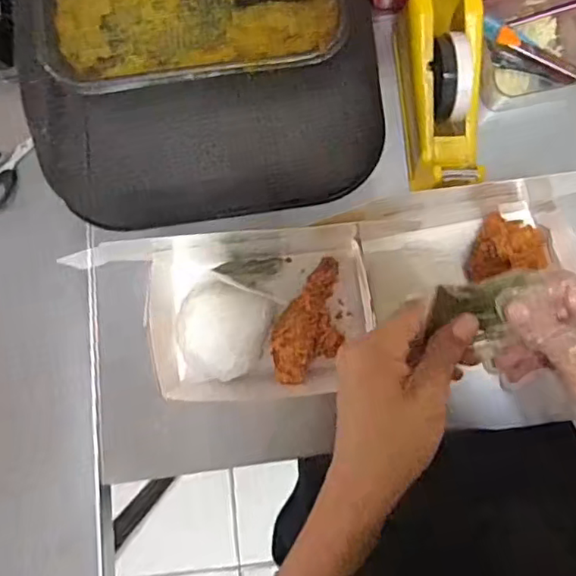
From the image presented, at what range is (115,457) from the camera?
2.009ft

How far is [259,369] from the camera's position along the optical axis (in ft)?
1.922

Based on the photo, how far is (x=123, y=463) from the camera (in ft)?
2.011

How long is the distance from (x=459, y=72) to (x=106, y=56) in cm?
35.6

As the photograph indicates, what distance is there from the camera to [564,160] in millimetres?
606

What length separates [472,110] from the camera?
0.496 m

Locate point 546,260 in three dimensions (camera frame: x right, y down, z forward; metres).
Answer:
(0.252, -0.032, 0.544)

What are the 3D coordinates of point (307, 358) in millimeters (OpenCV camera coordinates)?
(22, 53, 536)

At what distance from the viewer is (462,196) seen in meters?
0.562

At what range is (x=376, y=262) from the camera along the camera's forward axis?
540 millimetres

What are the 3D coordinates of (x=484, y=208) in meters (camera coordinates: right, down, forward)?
(0.198, -0.083, 0.553)

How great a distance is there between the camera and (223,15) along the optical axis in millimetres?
566

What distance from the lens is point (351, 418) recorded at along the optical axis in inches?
15.01
